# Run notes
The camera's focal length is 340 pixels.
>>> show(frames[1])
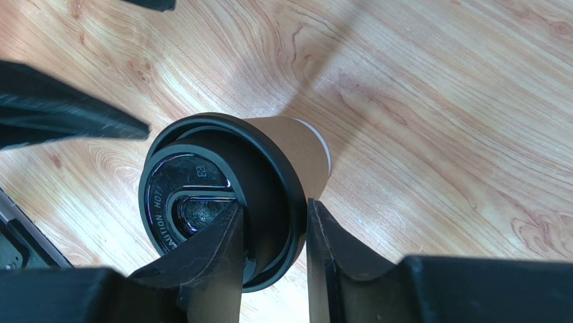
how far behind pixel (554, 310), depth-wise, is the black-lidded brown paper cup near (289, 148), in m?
0.126
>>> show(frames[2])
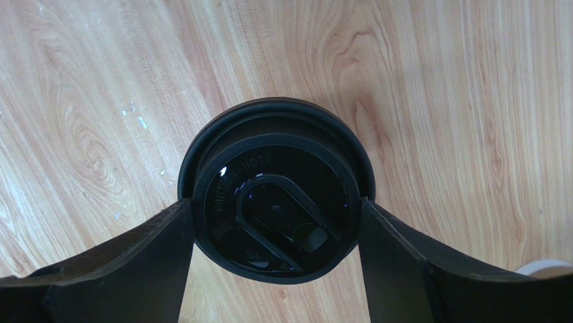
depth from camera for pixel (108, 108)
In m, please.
0.230
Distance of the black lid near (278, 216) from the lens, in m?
0.144
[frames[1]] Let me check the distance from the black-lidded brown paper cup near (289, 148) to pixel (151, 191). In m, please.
0.069
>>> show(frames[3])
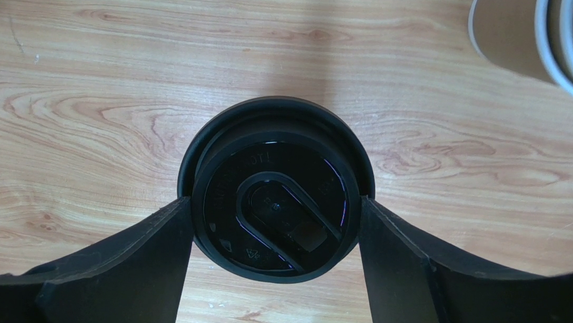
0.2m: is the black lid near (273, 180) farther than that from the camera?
No.
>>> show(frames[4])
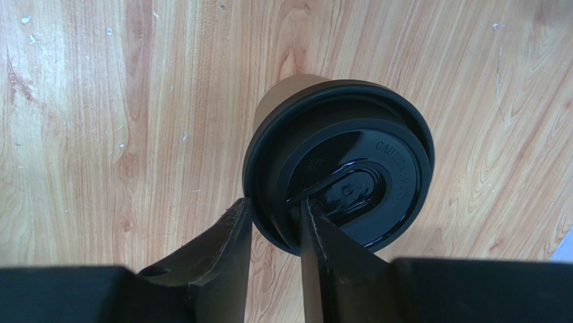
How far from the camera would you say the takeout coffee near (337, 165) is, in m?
0.138
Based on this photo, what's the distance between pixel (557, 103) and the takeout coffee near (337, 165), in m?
0.262
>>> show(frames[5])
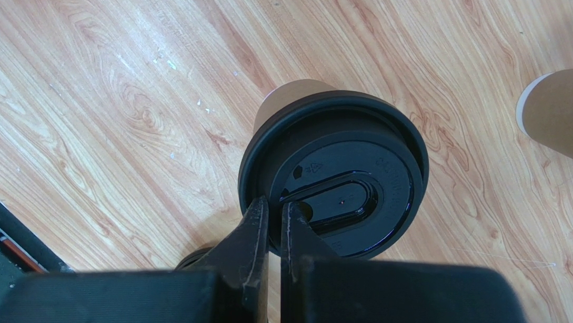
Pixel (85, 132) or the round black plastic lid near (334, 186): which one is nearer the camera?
round black plastic lid near (334, 186)
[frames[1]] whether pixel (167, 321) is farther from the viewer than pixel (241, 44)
No.
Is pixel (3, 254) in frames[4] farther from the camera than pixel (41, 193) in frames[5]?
No.
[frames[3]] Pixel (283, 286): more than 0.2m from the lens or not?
Yes.
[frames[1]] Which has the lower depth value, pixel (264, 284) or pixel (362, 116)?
pixel (264, 284)
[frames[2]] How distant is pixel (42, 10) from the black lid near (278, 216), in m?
0.202
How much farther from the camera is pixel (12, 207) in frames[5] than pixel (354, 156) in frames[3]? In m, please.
0.160
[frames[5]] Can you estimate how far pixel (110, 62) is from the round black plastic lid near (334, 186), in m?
0.236
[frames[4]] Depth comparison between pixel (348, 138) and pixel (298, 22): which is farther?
pixel (298, 22)
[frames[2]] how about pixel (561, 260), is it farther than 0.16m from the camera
Yes.
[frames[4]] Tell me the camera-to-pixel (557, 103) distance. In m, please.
0.291
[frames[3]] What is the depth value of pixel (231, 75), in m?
0.237
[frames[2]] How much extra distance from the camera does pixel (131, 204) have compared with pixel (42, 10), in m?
0.046
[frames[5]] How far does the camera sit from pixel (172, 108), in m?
0.295
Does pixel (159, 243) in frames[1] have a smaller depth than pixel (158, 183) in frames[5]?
Yes.
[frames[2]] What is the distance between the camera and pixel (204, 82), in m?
0.225
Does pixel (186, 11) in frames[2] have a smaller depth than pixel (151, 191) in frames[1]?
No.
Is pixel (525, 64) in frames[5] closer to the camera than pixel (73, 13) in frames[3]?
No.
